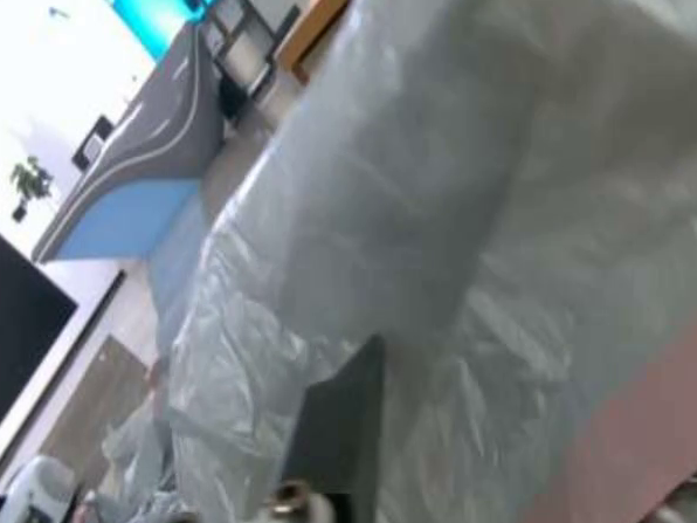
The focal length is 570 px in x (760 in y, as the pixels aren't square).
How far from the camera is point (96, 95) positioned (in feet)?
19.364

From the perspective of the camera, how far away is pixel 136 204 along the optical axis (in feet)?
19.026

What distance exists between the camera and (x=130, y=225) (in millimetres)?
5839

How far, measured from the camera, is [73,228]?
228.75 inches

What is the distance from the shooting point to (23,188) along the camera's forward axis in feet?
19.337

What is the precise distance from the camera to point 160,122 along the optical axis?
5.673 m

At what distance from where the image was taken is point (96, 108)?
592.0 centimetres

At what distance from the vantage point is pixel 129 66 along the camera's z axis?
591.5 cm

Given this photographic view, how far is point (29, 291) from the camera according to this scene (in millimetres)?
5884
